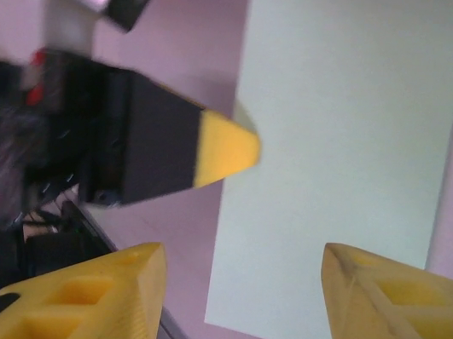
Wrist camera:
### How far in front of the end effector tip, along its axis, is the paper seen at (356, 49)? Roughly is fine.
11 cm in the pointing direction.

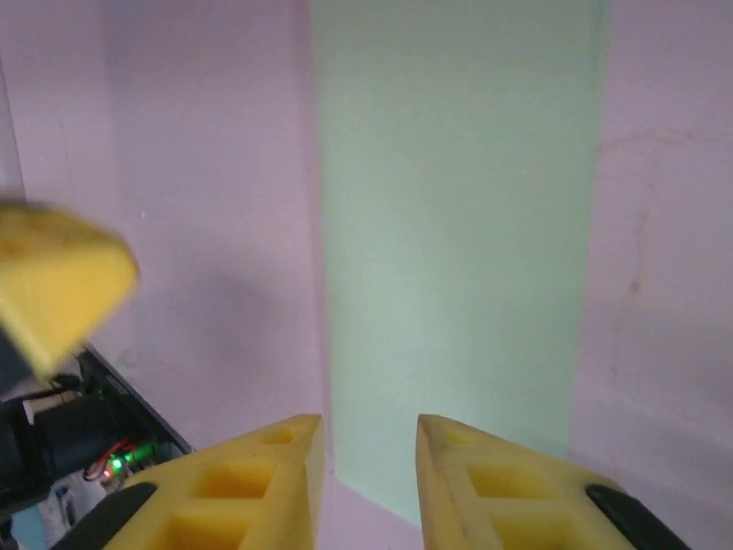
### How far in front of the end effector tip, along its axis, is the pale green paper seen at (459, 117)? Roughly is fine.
7 cm in the pointing direction.

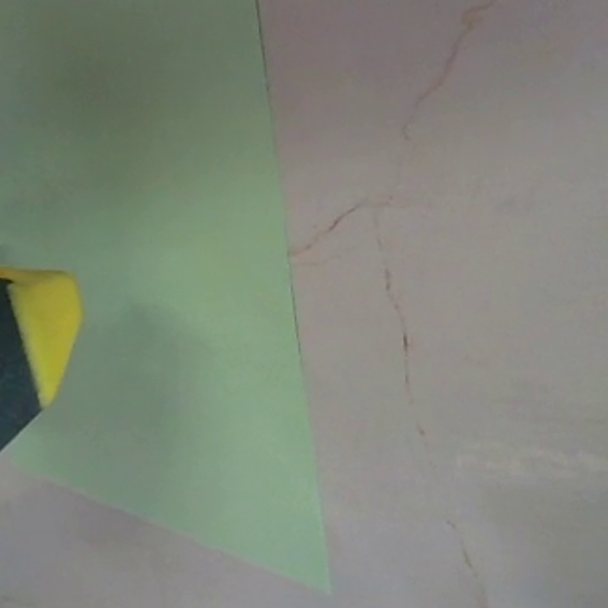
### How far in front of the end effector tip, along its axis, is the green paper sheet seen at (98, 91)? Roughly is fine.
17 cm in the pointing direction.

